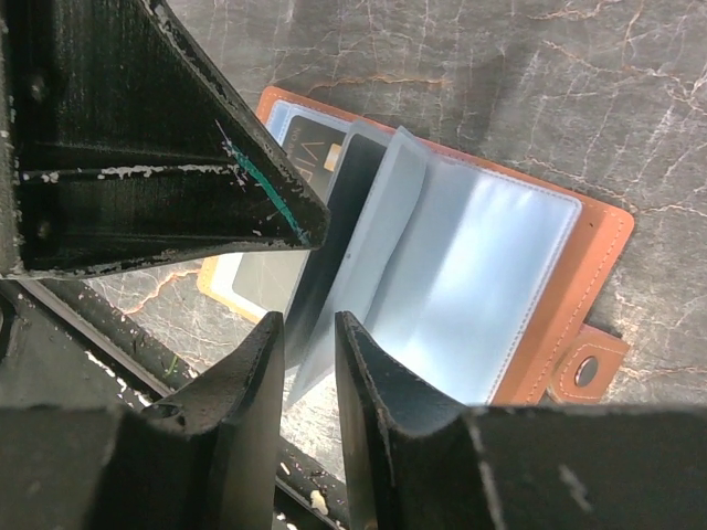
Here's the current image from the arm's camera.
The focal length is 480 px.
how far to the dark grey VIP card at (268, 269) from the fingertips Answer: 7.0 cm.
